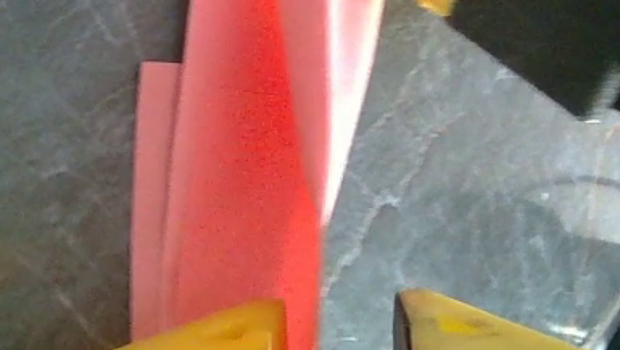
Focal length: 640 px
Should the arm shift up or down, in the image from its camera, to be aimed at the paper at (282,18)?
Up.
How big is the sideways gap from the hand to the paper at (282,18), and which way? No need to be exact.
0.01 m to the left.
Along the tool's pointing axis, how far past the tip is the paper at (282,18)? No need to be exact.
Roughly 0.04 m.
